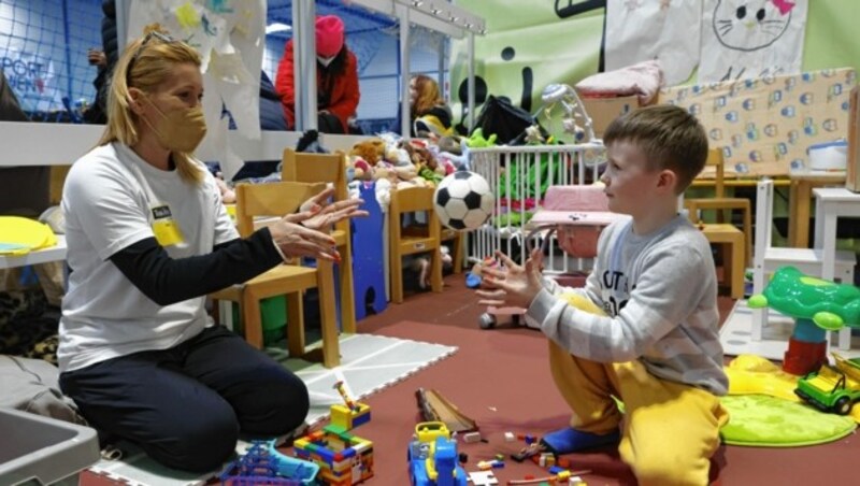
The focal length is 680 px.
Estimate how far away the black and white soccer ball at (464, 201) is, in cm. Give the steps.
Edge pixels: (433, 201), (494, 201)
True span ≈ 27.2 cm
Span in the image = 494 - 433 = 61 px
Depth = focal length × true span / span in the image = 680 × 27.2 / 61 = 303.2 cm
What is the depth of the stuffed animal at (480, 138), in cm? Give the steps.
Edge pixels: (464, 139), (496, 138)
True span ≈ 20.6 cm
Span in the image = √((496 - 464)² + (139 - 138)²) = 32 px
Depth = focal length × true span / span in the image = 680 × 20.6 / 32 = 437.8 cm
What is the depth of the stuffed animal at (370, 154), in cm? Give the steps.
Edge pixels: (350, 153), (385, 153)
True span ≈ 18.7 cm
Span in the image = 385 - 350 = 35 px
Depth = focal length × true span / span in the image = 680 × 18.7 / 35 = 363.3 cm
